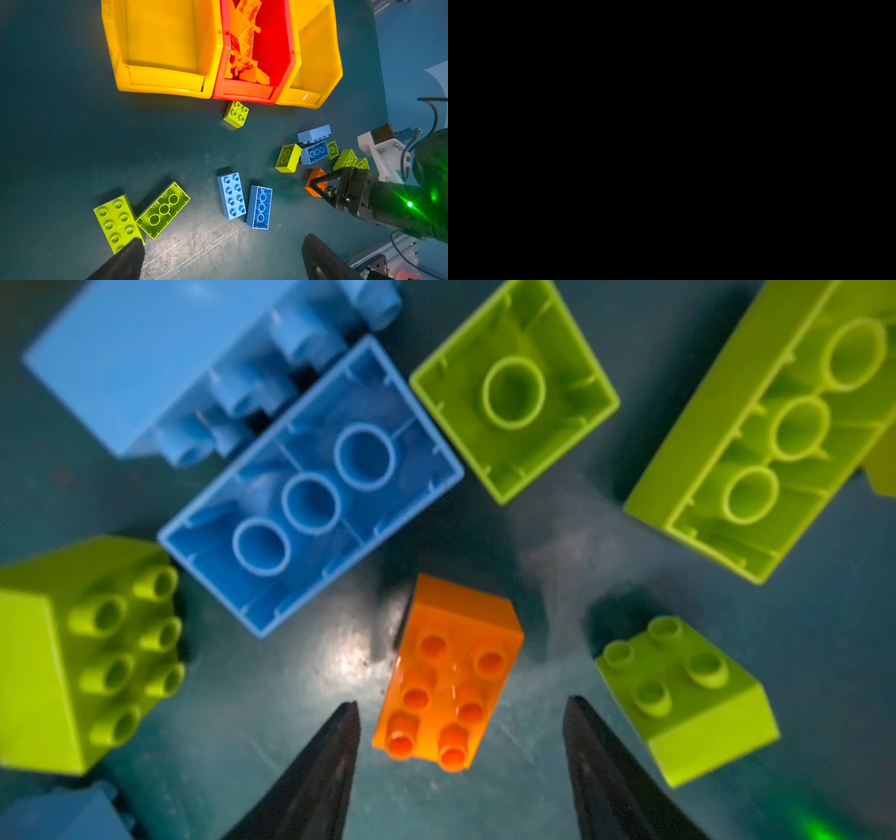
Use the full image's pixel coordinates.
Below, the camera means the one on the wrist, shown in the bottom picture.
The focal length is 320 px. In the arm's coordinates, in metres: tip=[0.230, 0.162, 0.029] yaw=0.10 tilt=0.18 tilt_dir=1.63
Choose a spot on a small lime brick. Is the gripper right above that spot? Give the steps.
Small lime brick: at (689, 696)
Where the gripper would land: (445, 719)
Gap right in the picture: about 0.065 m
Gap up in the picture: about 0.014 m
Picture right, in the arm's axes = (cos(yaw), sin(yaw)) = (cos(0.10), sin(0.10)) = (0.995, 0.100)
Picture up, in the arm's axes = (-sin(yaw), cos(yaw)) = (-0.100, 0.995)
Move = gap right * picture right + gap up * picture up = 0.065 * (0.995, 0.100) + 0.014 * (-0.100, 0.995) = (0.063, 0.020) m
Goal = tip + move = (0.230, 0.162) + (0.063, 0.020) = (0.293, 0.182) m
Length of the move = sqrt(0.063^2 + 0.020^2) = 0.066 m
Lined up (within 0.02 m)? 0.066 >= 0.02, so no
